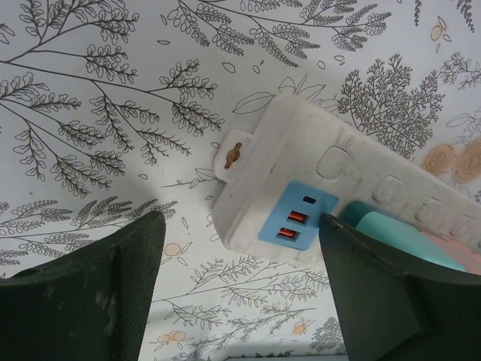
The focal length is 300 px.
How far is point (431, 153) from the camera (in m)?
0.203
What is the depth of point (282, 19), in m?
0.130
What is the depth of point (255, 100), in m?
0.143
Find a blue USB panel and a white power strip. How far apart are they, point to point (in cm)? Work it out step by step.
Blue USB panel: pixel (296, 214), depth ≈ 14.4 cm
White power strip: pixel (278, 158), depth ≈ 12.6 cm
Gap in the image plane ≈ 2.9 cm
Depth gap = 14.4 - 12.6 = 1.8 cm
Total distance = √(gap in the image plane² + depth gap²) = √(2.9² + 1.8²) = 3.4 cm
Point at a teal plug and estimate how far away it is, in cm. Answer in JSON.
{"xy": [406, 233], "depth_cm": 13.8}
